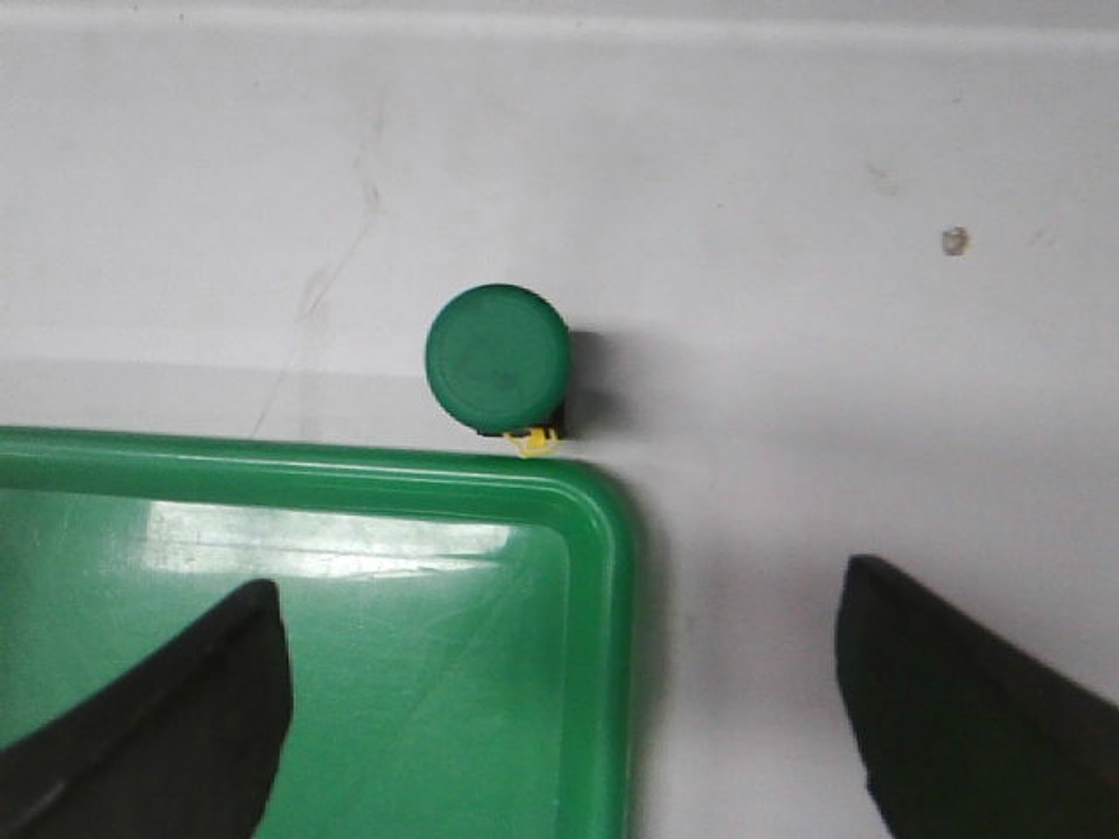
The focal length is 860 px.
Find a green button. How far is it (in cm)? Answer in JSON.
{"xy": [499, 348], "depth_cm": 22.3}
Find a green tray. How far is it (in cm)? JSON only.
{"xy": [457, 586], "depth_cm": 29.2}
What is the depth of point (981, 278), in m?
0.293
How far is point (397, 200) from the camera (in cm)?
31.0
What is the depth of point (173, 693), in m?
0.084
